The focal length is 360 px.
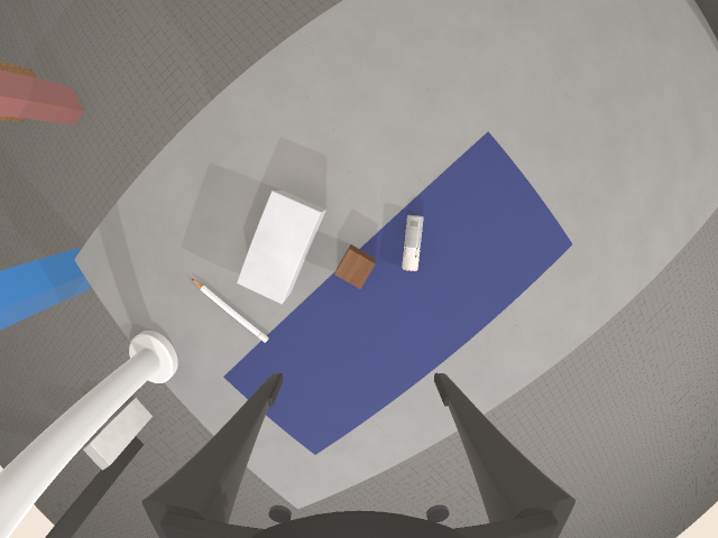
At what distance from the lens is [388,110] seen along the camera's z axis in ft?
1.401

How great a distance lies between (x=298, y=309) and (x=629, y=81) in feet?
2.061

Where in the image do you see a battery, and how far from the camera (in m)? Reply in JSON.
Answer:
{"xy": [412, 242], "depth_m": 0.443}

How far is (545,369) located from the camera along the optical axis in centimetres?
50.0

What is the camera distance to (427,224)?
1.503ft

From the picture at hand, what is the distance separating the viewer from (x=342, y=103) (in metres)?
0.427

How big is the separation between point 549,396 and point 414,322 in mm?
1408

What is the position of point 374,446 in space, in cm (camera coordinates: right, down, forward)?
(2.5, 29.3, 54.0)

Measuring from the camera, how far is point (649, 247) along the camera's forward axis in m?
0.450

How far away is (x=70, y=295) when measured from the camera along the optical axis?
4.227 ft

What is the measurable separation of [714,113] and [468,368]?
2.235 ft

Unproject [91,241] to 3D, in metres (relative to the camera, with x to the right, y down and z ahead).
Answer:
(-0.447, -0.046, 0.479)

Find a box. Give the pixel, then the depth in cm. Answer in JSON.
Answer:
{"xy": [281, 246], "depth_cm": 41.6}

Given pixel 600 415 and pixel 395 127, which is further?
pixel 600 415

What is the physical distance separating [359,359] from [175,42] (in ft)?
4.988

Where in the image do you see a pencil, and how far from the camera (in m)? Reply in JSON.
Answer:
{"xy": [231, 312], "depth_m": 0.485}

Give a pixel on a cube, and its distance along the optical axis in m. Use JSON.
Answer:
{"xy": [356, 267], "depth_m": 0.436}

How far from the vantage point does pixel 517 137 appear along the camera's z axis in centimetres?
42.7

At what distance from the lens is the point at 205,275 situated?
0.484m

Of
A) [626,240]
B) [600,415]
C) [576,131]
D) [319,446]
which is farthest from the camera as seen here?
[600,415]
